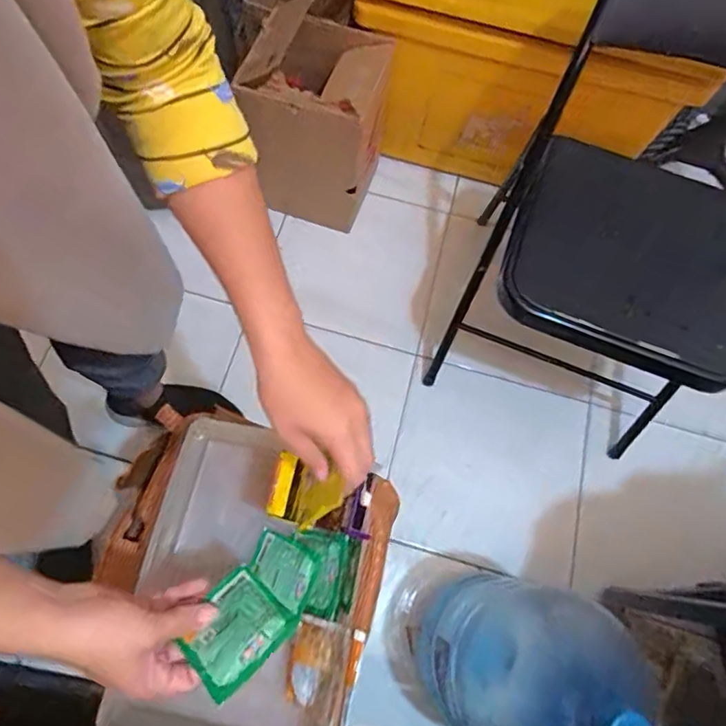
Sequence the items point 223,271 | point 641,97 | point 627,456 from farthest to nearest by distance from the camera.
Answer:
point 627,456 → point 641,97 → point 223,271

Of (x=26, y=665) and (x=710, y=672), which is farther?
(x=710, y=672)

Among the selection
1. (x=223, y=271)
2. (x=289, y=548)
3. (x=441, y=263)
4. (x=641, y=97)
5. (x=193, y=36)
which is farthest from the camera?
(x=441, y=263)

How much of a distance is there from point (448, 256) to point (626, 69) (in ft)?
1.834

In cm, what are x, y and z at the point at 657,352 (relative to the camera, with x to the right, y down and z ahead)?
(43.7, -1.9, 83.3)

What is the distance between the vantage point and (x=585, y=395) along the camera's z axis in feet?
4.002

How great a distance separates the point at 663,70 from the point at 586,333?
1.728 ft

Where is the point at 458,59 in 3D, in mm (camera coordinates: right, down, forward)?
(195, -620, 1072)

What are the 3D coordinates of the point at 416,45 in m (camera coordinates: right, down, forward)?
(0.109, -0.654, 1.075)

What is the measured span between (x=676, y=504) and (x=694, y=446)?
5.25 inches

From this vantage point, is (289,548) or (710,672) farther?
(710,672)

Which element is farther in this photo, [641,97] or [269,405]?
[641,97]

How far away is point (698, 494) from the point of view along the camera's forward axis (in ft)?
3.929

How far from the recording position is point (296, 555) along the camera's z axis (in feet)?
1.814

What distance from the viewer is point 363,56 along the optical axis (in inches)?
41.19

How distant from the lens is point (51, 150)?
0.822 ft

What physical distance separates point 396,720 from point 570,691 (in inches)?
15.51

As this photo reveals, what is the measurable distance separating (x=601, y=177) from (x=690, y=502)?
0.700m

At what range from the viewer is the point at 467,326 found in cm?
112.2

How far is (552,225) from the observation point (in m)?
1.119

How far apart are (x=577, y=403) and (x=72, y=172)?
3.749 ft

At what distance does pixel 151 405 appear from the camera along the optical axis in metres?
1.097

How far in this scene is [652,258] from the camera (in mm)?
1021
